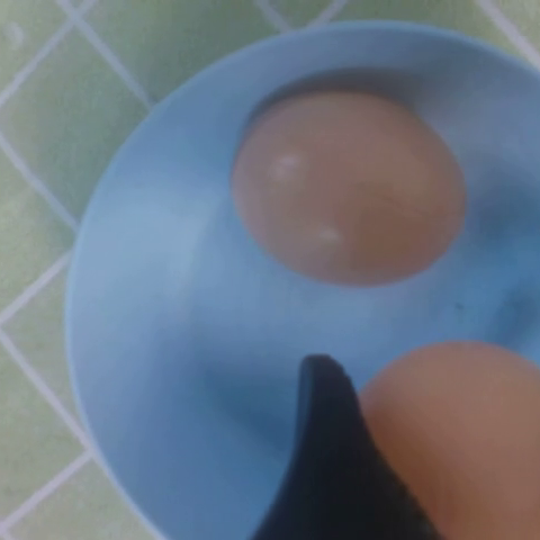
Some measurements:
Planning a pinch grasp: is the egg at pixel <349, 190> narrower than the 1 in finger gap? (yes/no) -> No
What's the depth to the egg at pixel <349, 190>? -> 14.5 cm
